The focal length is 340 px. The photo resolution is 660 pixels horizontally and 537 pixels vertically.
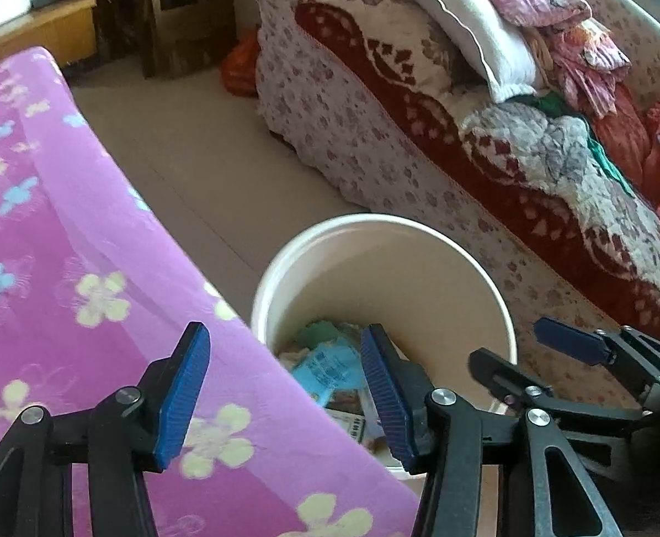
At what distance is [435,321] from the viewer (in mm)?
426

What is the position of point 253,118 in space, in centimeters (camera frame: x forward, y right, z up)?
(101.6, -24.3, 49.0)

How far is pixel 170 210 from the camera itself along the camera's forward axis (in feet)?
2.507

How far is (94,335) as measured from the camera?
0.509ft

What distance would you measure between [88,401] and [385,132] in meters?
0.632

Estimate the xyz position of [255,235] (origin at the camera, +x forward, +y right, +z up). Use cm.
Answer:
(77.4, -17.3, 7.6)

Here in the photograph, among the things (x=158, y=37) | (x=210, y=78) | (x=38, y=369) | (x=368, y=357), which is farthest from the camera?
(x=210, y=78)

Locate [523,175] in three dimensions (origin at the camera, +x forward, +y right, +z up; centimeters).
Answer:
(46.9, 31.6, 14.2)

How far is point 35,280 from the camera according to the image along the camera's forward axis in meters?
0.160

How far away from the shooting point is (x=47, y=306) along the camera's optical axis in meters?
0.154

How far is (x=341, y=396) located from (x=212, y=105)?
103.1 cm

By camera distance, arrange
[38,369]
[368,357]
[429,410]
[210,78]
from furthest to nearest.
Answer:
[210,78] > [38,369] > [368,357] > [429,410]

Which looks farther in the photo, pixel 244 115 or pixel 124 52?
pixel 124 52

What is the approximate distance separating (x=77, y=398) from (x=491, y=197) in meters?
0.577

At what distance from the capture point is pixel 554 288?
51.1 centimetres

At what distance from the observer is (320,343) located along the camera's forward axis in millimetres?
446

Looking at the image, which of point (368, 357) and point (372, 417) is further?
point (372, 417)

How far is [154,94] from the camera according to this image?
102.9cm

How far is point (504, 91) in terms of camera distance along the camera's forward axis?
1.550 ft

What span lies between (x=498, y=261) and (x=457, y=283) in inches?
10.82

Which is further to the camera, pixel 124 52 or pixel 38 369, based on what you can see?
pixel 124 52

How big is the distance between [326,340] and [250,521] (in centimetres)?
36.7

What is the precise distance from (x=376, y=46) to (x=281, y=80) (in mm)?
331
